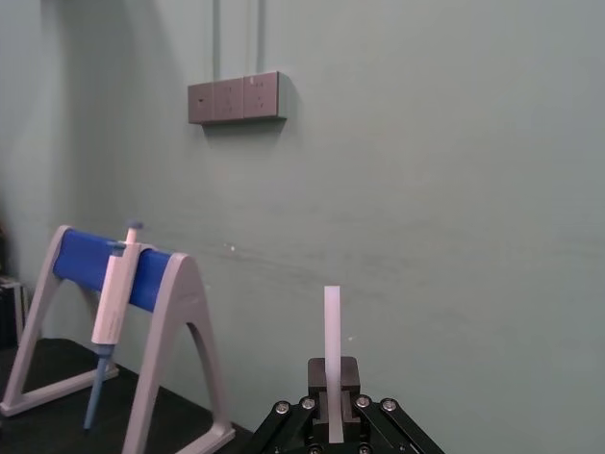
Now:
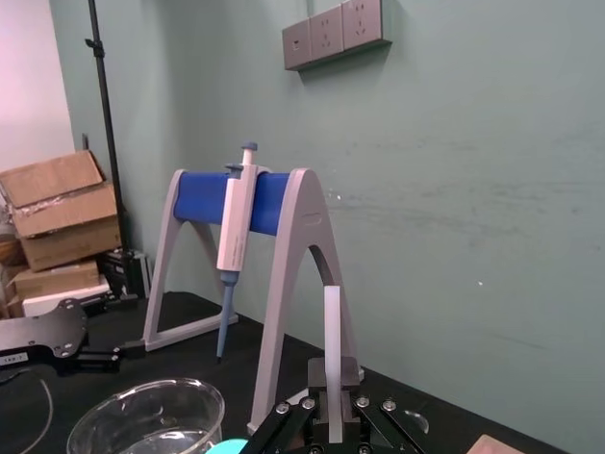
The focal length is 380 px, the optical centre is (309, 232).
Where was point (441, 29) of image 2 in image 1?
[327, 117]
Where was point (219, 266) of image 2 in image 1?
[94, 340]
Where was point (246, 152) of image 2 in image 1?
[130, 231]
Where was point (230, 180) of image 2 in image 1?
[111, 257]
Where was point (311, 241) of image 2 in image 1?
[187, 319]
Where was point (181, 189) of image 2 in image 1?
[63, 246]
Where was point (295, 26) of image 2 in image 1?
[201, 86]
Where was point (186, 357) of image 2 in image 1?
[52, 422]
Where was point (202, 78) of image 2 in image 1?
[104, 111]
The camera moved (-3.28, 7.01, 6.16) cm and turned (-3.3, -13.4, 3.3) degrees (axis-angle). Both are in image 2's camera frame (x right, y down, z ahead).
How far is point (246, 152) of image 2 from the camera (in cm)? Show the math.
Same point in image 1: (130, 231)
Lens distortion: small
With the camera's turn undone = (130, 231) rotated by (3.3, 13.4, -3.3) degrees = (229, 217)
Disparity in y = 217 − 152 = 65 px
Pixels from centre = 217 − 232 = -15 px
Depth = (focal length × move down − pixels from centre × move ahead) / disparity = (380 × 7.01 − (-15) × 6.16) / 65 = (2663.8 − (-92.4)) / 65 = 2756.2 / 65 = 42.4 cm
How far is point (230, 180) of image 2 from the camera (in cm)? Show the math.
Same point in image 1: (111, 257)
Lens distortion: small
With the camera's turn undone = (111, 257) rotated by (3.3, 13.4, -3.3) degrees = (215, 242)
Disparity in y = 242 − 180 = 62 px
Pixels from centre = 242 − 232 = 10 px
Depth = (focal length × move down − pixels from centre × move ahead) / disparity = (380 × 7.01 − 10 × 6.16) / 62 = (2663.8 − 61.6) / 62 = 2602.2 / 62 = 42.0 cm
